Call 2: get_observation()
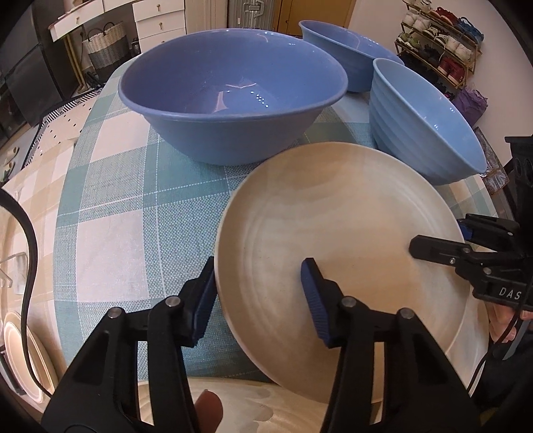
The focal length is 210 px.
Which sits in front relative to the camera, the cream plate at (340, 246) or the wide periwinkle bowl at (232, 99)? cream plate
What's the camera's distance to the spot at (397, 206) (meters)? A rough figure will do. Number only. 0.18
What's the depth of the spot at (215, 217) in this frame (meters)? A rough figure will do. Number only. 0.18
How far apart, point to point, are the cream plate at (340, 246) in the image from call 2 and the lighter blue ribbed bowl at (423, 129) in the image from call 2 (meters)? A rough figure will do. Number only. 0.14
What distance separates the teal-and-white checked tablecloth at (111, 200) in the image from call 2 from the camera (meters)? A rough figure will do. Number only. 0.18
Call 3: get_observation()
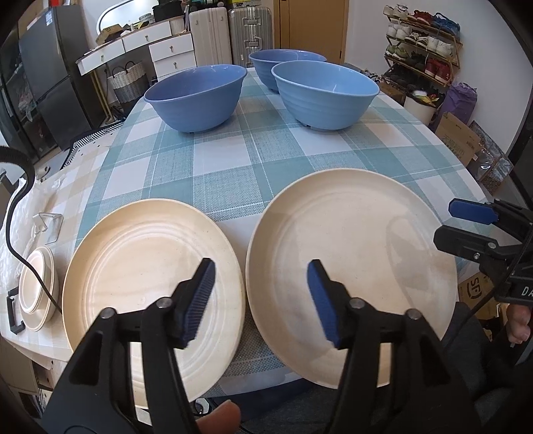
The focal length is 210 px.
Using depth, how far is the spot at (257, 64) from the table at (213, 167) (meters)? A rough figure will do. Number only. 0.32
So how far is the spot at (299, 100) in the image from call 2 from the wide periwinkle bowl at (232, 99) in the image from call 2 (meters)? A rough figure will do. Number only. 0.09
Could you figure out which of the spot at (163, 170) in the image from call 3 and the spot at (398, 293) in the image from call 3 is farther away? spot at (163, 170) in the image from call 3
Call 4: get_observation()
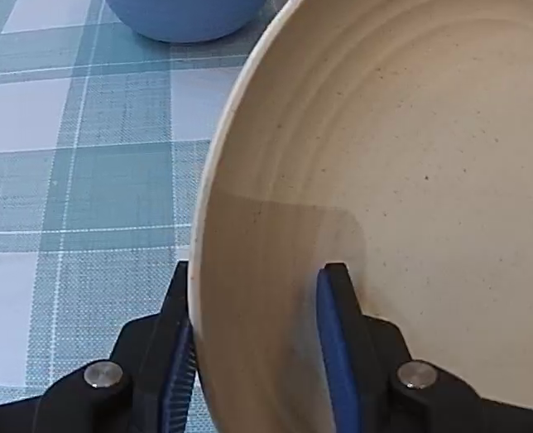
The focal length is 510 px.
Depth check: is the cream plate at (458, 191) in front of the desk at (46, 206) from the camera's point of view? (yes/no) Yes
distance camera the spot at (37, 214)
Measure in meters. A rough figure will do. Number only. 0.34
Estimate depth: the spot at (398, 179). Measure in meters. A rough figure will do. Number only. 0.15
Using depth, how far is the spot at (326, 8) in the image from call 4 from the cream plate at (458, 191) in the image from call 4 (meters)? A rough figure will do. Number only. 0.08
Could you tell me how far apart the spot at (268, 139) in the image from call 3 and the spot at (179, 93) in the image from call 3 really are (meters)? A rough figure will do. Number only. 0.25
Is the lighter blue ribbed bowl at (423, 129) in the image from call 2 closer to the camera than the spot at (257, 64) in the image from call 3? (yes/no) Yes
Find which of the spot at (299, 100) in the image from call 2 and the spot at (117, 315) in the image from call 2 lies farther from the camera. spot at (299, 100) in the image from call 2
